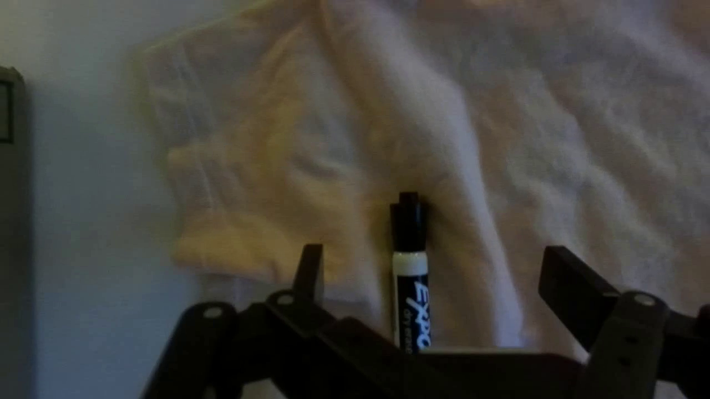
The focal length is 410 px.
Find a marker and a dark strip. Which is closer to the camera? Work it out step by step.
Marker: pixel (410, 277), depth: about 20.3 cm
Dark strip: pixel (16, 233), depth: about 25.8 cm
Depths: 20.3 < 25.8
Closer: marker
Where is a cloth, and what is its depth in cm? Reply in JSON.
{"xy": [444, 139], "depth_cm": 19.5}
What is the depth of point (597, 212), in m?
0.18
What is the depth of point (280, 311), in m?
0.11
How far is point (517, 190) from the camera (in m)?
0.19
